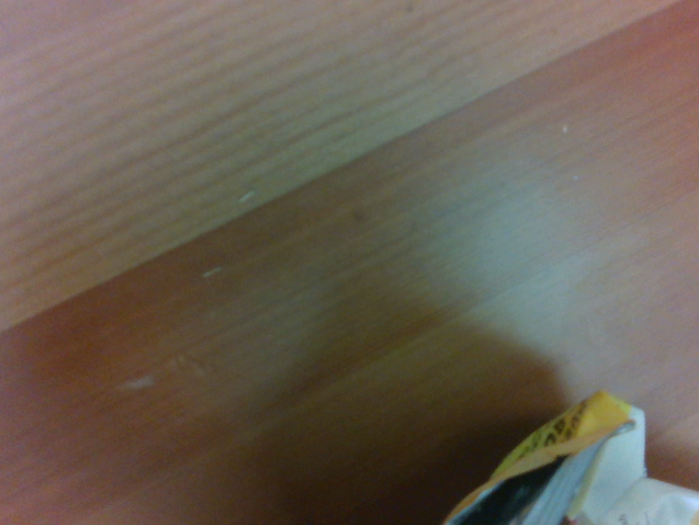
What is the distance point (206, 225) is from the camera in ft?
0.453

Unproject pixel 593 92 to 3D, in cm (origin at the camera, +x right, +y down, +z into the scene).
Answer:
(5.6, -3.9, 15.4)

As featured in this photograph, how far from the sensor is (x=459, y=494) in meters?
0.171

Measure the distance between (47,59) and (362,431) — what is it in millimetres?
103

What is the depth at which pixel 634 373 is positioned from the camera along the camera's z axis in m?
0.177

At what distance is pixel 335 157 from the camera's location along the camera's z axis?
14.2 centimetres

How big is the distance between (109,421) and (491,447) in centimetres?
9.2

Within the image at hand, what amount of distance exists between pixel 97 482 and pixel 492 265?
0.101m

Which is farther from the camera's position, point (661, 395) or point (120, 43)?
point (661, 395)

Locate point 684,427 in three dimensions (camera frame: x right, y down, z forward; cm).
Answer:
(9.2, 4.6, 18.5)

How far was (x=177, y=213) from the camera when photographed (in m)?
0.136

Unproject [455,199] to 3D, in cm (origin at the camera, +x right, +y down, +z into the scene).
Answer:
(2.4, -1.4, 15.2)

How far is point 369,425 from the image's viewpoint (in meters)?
0.159

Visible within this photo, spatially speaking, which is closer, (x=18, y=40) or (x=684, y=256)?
(x=18, y=40)

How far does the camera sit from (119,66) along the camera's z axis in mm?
127

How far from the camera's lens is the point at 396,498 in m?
0.166

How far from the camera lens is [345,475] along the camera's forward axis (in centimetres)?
16.1

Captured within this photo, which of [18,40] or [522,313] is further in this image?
[522,313]

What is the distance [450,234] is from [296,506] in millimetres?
74

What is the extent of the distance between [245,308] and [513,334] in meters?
0.066
